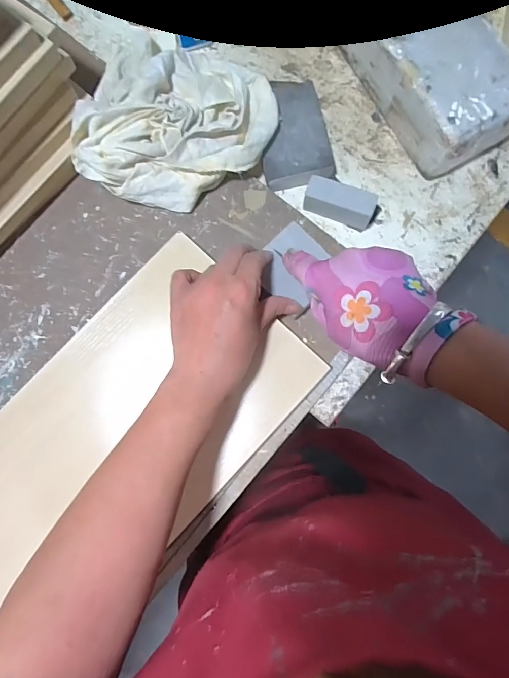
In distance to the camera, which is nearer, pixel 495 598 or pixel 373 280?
pixel 495 598

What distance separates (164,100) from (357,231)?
0.227m

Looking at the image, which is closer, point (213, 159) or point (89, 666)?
point (89, 666)

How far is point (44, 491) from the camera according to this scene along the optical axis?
35.8 centimetres

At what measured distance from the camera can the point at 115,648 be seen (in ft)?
0.711

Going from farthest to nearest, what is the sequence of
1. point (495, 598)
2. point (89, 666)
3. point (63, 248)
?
1. point (63, 248)
2. point (89, 666)
3. point (495, 598)

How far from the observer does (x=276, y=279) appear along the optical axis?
366 millimetres

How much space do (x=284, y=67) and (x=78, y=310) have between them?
352 mm

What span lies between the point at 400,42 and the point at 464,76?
0.223 feet

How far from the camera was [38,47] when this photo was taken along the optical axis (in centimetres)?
30.4

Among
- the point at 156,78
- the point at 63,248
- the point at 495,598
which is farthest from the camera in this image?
the point at 63,248

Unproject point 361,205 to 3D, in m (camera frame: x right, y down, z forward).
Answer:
(0.105, -0.131, 0.382)

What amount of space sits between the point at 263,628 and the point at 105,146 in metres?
0.374

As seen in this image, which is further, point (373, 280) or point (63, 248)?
point (63, 248)

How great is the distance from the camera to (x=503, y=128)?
377 millimetres

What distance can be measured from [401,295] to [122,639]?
0.266m

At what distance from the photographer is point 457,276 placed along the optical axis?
144.7 cm

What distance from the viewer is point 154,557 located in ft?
0.794

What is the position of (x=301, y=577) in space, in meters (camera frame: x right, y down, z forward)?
(0.022, 0.110, 0.179)

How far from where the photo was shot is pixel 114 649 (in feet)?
0.710

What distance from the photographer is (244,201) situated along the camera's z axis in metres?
0.401

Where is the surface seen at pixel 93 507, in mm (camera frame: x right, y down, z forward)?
(-101, 106, 243)

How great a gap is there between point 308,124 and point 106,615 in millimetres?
439
